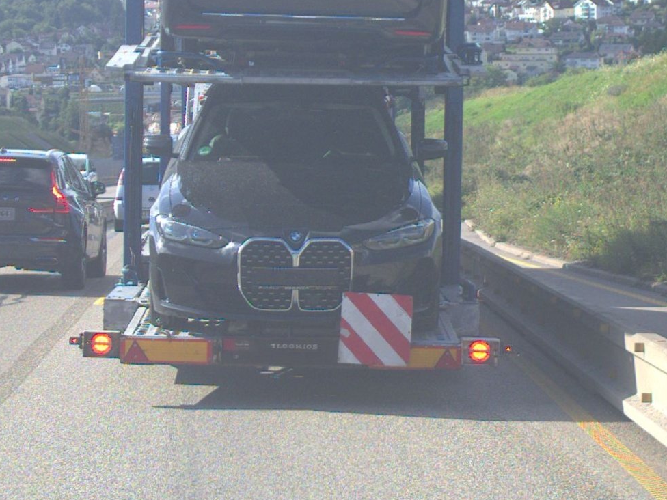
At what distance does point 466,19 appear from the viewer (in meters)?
17.8

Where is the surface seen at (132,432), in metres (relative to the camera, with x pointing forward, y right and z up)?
(13.03, -1.12, -1.01)

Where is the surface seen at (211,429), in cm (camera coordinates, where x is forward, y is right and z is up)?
(1316, -69, -100)

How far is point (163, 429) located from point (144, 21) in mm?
4871

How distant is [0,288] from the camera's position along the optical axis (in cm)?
2645

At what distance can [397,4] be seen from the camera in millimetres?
14365

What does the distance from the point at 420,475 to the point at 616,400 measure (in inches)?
159

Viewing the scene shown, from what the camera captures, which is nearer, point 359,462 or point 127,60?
point 359,462

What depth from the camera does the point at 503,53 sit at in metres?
15.2

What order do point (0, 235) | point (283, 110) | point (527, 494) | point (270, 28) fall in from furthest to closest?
point (0, 235) > point (283, 110) > point (270, 28) > point (527, 494)

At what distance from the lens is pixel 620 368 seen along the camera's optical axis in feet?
50.2

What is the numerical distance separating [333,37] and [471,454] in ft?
11.1

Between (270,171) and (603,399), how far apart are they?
2.53m

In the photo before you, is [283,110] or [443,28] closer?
[443,28]

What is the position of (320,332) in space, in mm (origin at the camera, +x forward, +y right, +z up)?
(15544, -85, -544)

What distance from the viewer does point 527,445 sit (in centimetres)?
1265

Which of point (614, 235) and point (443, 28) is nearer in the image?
point (443, 28)

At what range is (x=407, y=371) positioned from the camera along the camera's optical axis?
13842 mm

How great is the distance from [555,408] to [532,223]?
31.2 m

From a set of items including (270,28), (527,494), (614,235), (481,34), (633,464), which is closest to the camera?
(527,494)

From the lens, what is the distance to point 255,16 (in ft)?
47.4

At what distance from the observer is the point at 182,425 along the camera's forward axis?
13494 millimetres

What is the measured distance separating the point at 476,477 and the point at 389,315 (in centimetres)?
272
